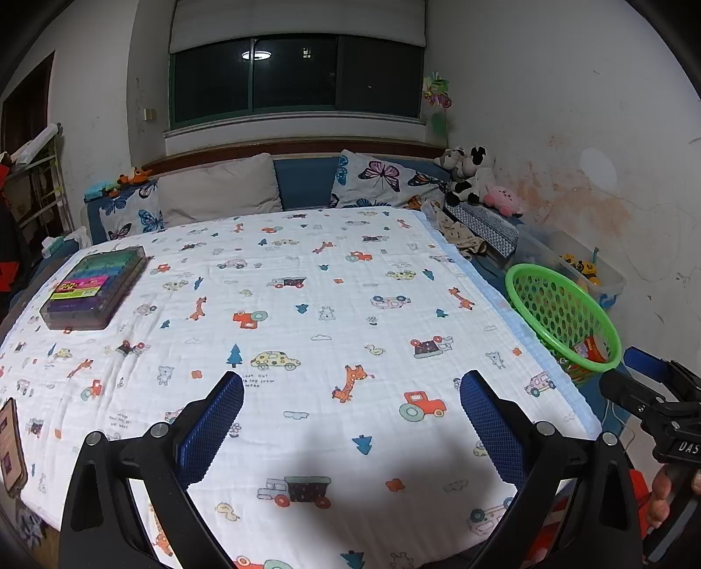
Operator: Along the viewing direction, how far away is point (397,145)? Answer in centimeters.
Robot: 153.2 cm
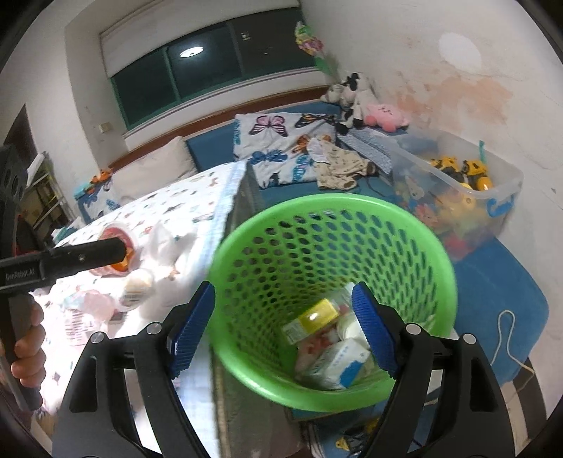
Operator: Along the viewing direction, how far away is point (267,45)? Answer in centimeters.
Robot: 152.2 cm
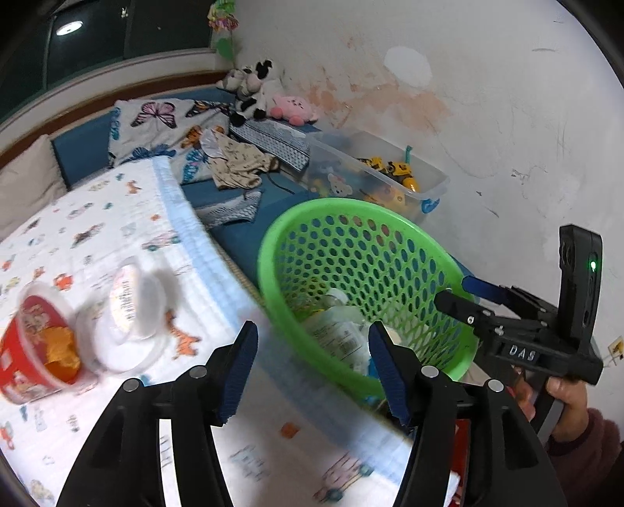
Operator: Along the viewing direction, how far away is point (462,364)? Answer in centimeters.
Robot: 19.1 cm
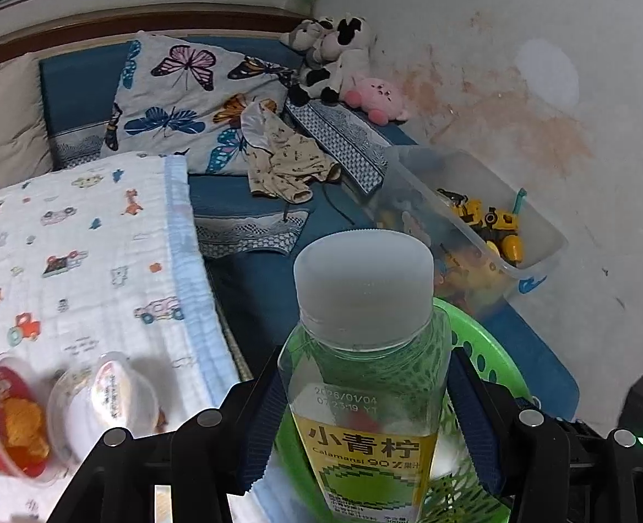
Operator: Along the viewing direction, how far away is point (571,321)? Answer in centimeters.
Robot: 70.1 cm
